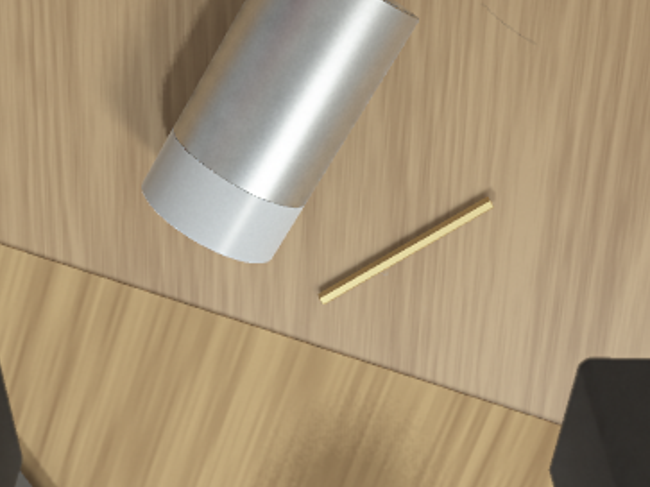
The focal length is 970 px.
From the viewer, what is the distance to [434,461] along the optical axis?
0.825 feet

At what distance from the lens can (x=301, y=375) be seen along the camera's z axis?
9.57 inches

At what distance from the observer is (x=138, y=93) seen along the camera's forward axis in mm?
220

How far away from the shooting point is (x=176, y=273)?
0.234m

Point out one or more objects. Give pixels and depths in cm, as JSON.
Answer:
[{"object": "battery", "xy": [276, 102], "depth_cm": 18.8}]

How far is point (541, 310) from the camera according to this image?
23.9cm

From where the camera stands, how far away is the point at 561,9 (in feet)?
0.706
